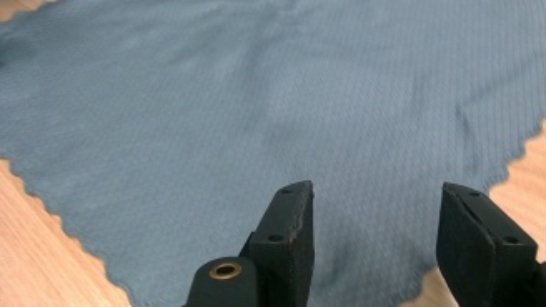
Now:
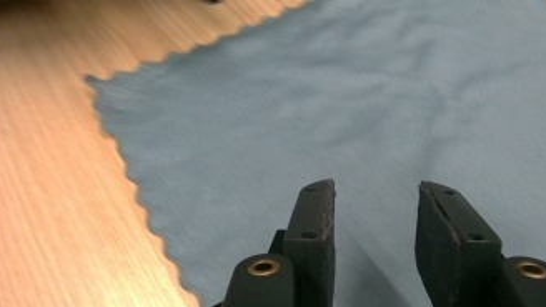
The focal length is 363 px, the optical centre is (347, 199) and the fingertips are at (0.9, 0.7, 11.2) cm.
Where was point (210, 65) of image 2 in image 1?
[58, 18]
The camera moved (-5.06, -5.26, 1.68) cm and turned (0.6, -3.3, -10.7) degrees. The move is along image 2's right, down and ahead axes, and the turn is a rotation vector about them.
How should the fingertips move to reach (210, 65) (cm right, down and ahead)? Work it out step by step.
In image 1: (58, 18)
Lens distortion: small
Without the rotation = (58, 18) rotated by (-0.6, 3.3, 10.7) degrees = (128, -17)
Disparity in x = 128 − 210 = -82 px
Pixels from centre = 128 − 347 = -219 px
Depth = (focal length × move right − pixels from centre × move ahead) / disparity = (363 × (-5.06) − (-219) × 1.68) / (-82) = (-1836.78 − (-367.92)) / (-82) = -1468.86 / (-82) = 17.9 cm
Right of the camera = (x − centre x) × depth / focal length = (210 − 347) × 17.9 / 363 = -6.8 cm
Down from the camera = (y − centre y) × depth / focal length = (65 − 199) × 17.9 / 363 = -6.6 cm
Offset = (right, down, depth) − fingertips = (-6.8, -6.6, 17.9) − (0.9, 0.7, 11.2) = (-7.7, -7.3, 6.7) cm
Would closing now pinch that exact spot? no
